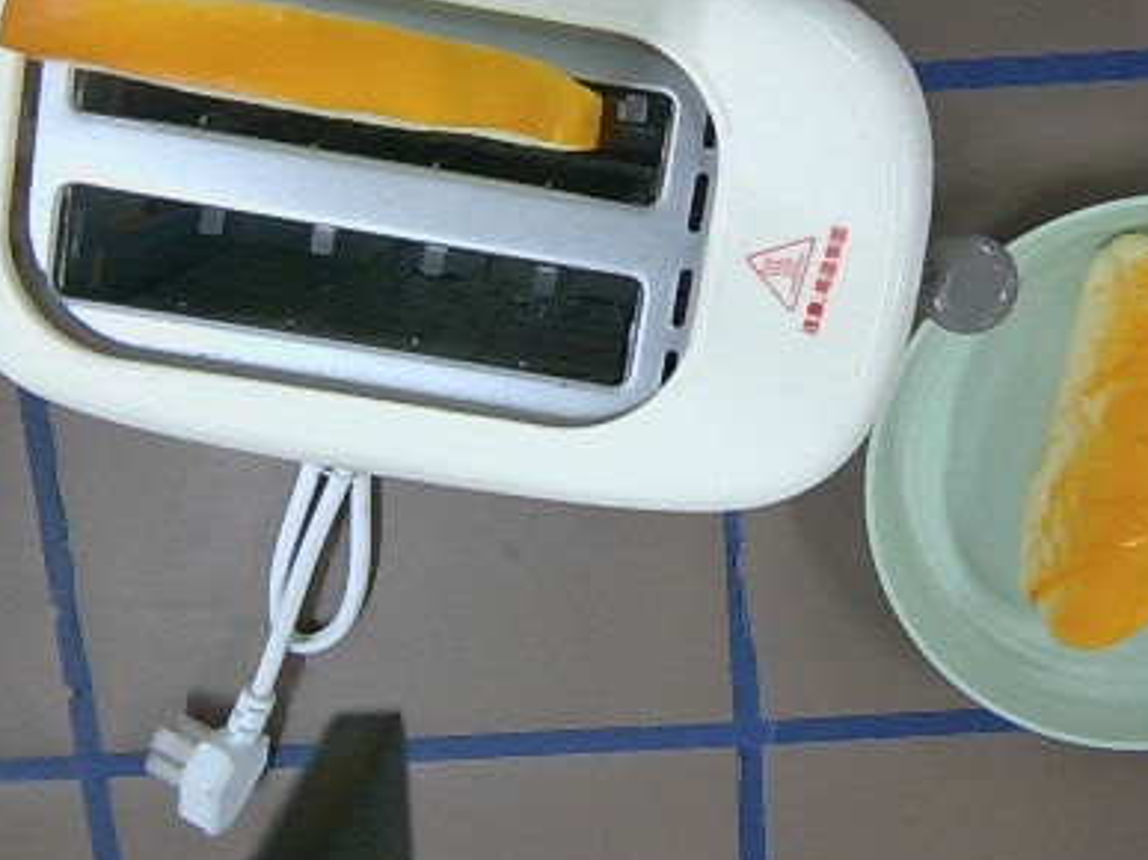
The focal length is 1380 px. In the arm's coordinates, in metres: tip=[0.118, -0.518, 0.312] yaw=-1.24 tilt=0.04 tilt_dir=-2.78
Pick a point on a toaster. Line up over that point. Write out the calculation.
Toaster: at (660, 321)
Going straight down, the gripper lands at: (768, 394)
Error right in the picture ≈ -0.024 m
Error up in the picture ≈ 0.017 m
Picture right, in the arm's axes = (cos(yaw), sin(yaw)) = (cos(-1.24), sin(-1.24)) = (0.325, -0.946)
Picture up, in the arm's axes = (-sin(yaw), cos(yaw)) = (0.946, 0.325)
Move = error right × picture right + error up × picture up = -0.024 × (0.325, -0.946) + 0.017 × (0.946, 0.325) = (0.008, 0.028) m
Goal = tip + move = (0.118, -0.518) + (0.008, 0.028) = (0.126, -0.490) m
Distance to move = √(0.008² + 0.028²) = 0.029 m
Lined up to begin with (within 0.02 m)? 0.029 ≥ 0.02, so no
